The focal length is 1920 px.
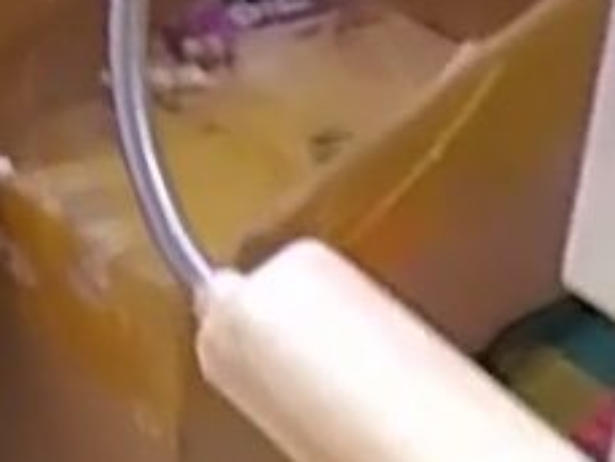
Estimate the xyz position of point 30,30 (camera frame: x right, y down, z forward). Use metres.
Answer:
(-0.092, -0.066, 0.637)

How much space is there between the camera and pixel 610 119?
0.33 metres

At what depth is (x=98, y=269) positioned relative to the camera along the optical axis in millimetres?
431

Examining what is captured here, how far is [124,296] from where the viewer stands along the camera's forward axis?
1.426 feet

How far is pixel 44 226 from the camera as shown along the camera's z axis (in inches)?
17.11

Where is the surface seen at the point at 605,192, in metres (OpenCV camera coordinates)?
(0.051, -0.007, 0.341)

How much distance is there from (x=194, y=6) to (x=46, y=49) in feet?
0.20

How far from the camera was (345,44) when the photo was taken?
2.268ft

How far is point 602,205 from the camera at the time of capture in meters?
0.34

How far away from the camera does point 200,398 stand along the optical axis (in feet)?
1.56

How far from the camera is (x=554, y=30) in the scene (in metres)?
0.47

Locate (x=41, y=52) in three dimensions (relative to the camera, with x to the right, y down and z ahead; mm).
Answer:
(-89, -60, 645)

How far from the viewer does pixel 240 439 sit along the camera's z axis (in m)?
0.48
